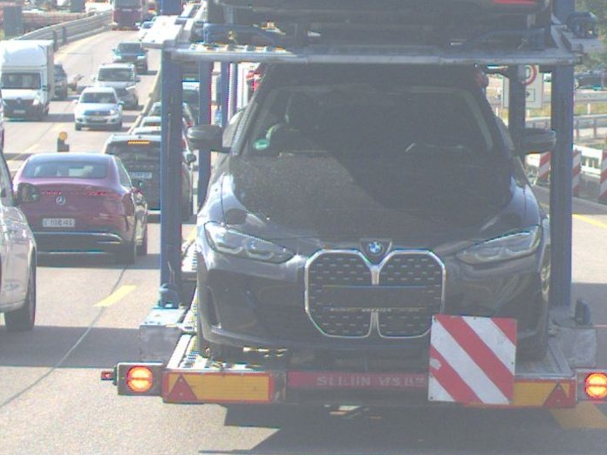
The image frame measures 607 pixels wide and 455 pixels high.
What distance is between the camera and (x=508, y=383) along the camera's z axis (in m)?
14.7

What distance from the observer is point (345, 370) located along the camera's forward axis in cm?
1621

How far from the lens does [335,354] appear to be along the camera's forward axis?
16.4m

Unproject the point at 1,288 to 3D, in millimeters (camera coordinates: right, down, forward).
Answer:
(-2200, 441, 21814)

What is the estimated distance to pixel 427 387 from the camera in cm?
1490

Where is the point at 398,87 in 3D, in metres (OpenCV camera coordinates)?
(0.52, -0.77, 16.51)

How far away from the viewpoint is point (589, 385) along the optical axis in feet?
48.2

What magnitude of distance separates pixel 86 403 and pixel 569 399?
4.00 meters

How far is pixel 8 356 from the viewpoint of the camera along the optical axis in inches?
861

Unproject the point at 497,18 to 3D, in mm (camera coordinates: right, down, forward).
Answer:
(1046, -1120, 16108)

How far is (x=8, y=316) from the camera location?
22.1 meters

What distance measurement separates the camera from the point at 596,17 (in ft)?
59.3

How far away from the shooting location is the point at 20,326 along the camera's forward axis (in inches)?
886
